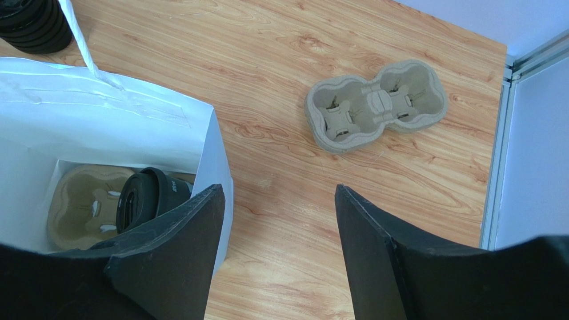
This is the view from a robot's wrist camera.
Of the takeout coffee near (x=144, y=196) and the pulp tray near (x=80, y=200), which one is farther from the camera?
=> The pulp tray lies farther out.
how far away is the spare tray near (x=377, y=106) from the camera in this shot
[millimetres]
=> The depth is 410 mm.
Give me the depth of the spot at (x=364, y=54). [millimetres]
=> Its depth is about 504 mm.
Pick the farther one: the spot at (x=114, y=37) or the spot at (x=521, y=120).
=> The spot at (x=521, y=120), it's more distant.
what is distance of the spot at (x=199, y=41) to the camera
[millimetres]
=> 468 mm.
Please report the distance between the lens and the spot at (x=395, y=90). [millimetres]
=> I'd say 470 mm.
